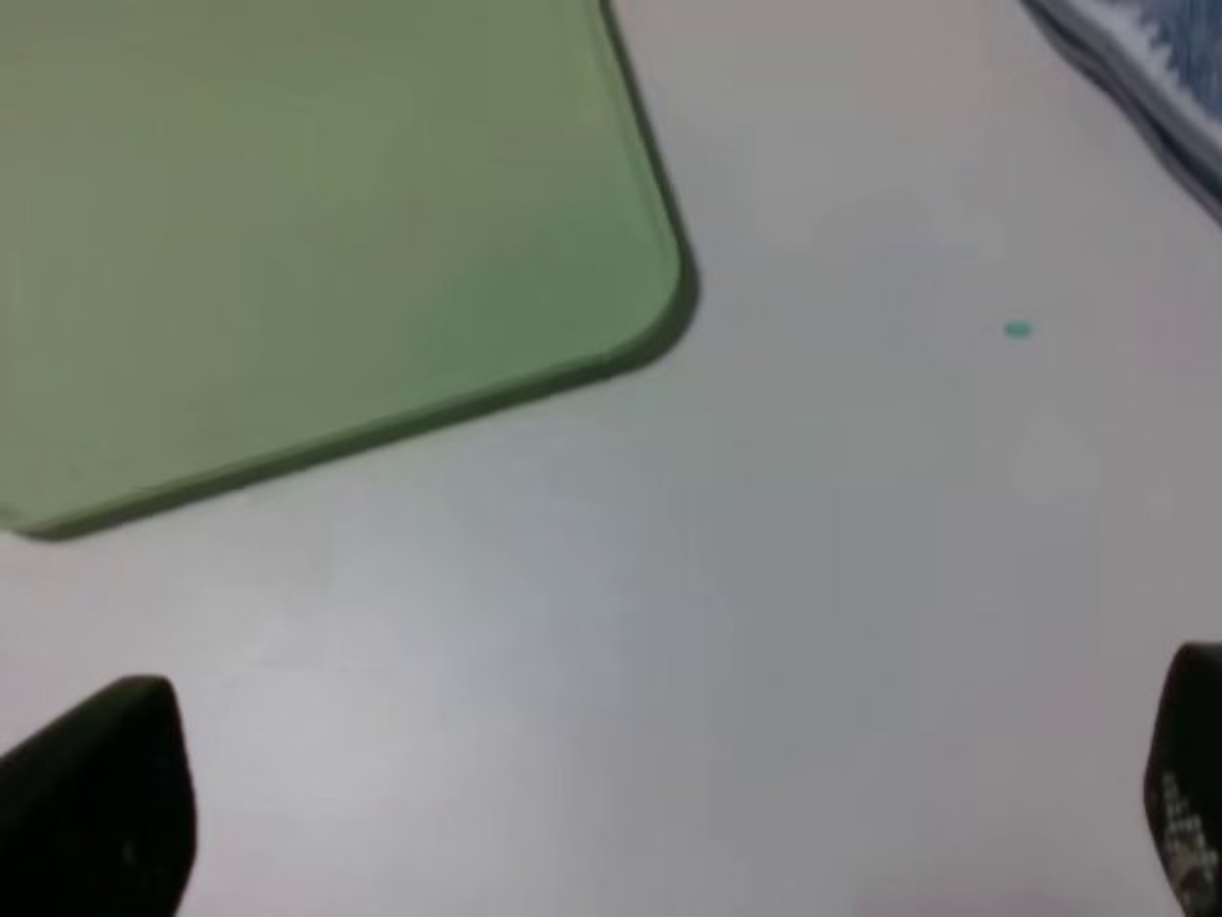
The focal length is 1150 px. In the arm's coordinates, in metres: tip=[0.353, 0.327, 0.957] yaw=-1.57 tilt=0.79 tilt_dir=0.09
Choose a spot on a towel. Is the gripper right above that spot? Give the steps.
Towel: pixel (1148, 50)
Going straight down, the gripper lands at: (708, 865)
Gap right in the image ≈ 0.156 m
Gap up in the image ≈ 0.252 m
Image right, in the arm's axes = (cos(yaw), sin(yaw)) = (cos(-1.57), sin(-1.57)) = (0.001, -1.000)
Image up, in the arm's axes = (-sin(yaw), cos(yaw)) = (1.000, 0.001)
Move = gap right × image right + gap up × image up = 0.156 × (0.001, -1.000) + 0.252 × (1.000, 0.001) = (0.252, -0.156) m
Goal = tip + move = (0.353, 0.327) + (0.252, -0.156) = (0.605, 0.171) m
Distance to move = √(0.252² + (-0.156)²) = 0.296 m
Lined up (within 0.02 m)? 0.296 ≥ 0.02, so no
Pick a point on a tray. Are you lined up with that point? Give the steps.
Tray: pixel (304, 209)
Going straight down, the gripper lands at: (708, 865)
Gap right in the image ≈ -0.134 m
Gap up in the image ≈ 0.221 m
Image right, in the arm's axes = (cos(yaw), sin(yaw)) = (cos(-1.57), sin(-1.57)) = (0.001, -1.000)
Image up, in the arm's axes = (-sin(yaw), cos(yaw)) = (1.000, 0.001)
Move = gap right × image right + gap up × image up = -0.134 × (0.001, -1.000) + 0.221 × (1.000, 0.001) = (0.221, 0.134) m
Goal = tip + move = (0.353, 0.327) + (0.221, 0.134) = (0.574, 0.461) m
Distance to move = √(0.221² + 0.134²) = 0.258 m
Lined up (within 0.02 m)? 0.258 ≥ 0.02, so no
